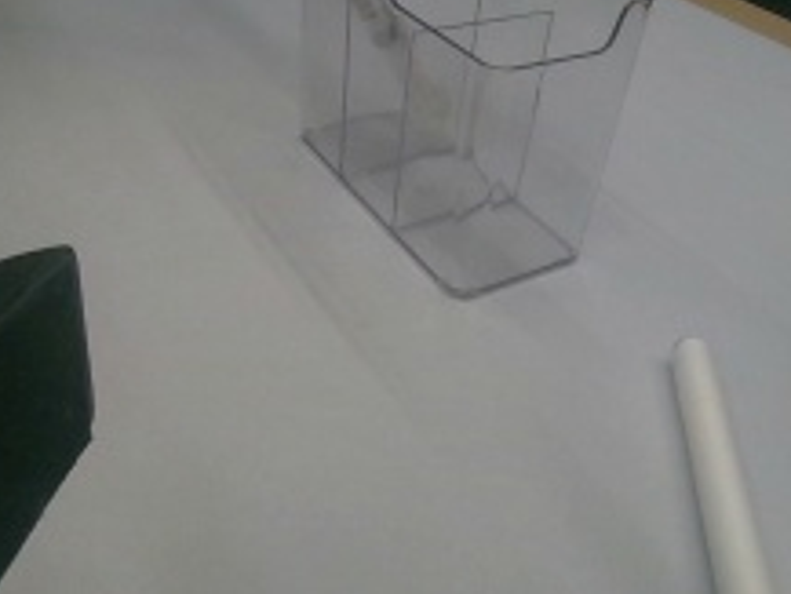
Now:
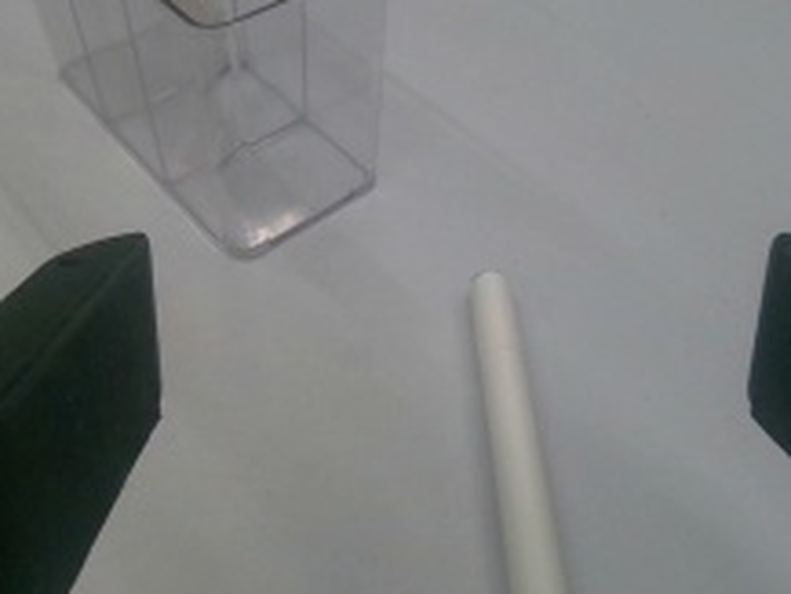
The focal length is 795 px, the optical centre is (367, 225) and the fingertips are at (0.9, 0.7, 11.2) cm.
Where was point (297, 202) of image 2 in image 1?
[509, 260]
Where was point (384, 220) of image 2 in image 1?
[585, 288]
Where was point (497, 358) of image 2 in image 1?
[703, 407]
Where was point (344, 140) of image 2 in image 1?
[551, 220]
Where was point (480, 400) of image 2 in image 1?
[683, 445]
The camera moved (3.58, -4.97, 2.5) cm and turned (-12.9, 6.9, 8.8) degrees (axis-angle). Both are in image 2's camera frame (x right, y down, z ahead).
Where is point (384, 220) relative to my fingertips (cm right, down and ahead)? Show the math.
Same point in image 1: (585, 288)
Lens distortion: small
With the camera's turn undone = (585, 288) rotated by (12.9, -6.9, -8.8) degrees = (480, 83)
Parallax in y = 83 - 220 = -137 px
Pixels from centre = 83 - 225 = -142 px
Depth = (focal length * move down - pixels from centre * move ahead) / parallax = (795 * (-4.97) - (-142) * 2.5) / (-137) = (-3951.15 - (-355)) / (-137) = -3596.15 / (-137) = 26.2 cm
Right of the camera = (x - centre x) * depth / focal length = (384 - 367) * 26.2 / 795 = 0.6 cm
Down from the camera = (y - centre y) * depth / focal length = (220 - 225) * 26.2 / 795 = -0.2 cm
From the fingertips = (right, down, depth) - fingertips = (0.6, -0.2, 26.2) - (0.9, 0.7, 11.2) = (-0.3, -0.9, 15.0) cm
Between the fingers? no
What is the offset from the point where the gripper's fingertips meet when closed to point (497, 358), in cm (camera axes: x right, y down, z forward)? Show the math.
Same point in image 1: (703, 407)
Lens distortion: small
With the camera's turn undone = (703, 407) rotated by (12.9, -6.9, -8.8) degrees = (599, 179)
Parallax in y = 179 - 358 = -179 px
Pixels from centre = 179 - 225 = -46 px
Depth = (focal length * move down - pixels from centre * move ahead) / parallax = (795 * (-4.97) - (-46) * 2.5) / (-179) = (-3951.15 - (-115)) / (-179) = -3836.15 / (-179) = 21.4 cm
Right of the camera = (x - centre x) * depth / focal length = (497 - 367) * 21.4 / 795 = 3.5 cm
Down from the camera = (y - centre y) * depth / focal length = (358 - 225) * 21.4 / 795 = 3.6 cm
From the fingertips = (right, down, depth) - fingertips = (3.5, 3.6, 21.4) - (0.9, 0.7, 11.2) = (2.6, 2.9, 10.2) cm
Between the fingers? no
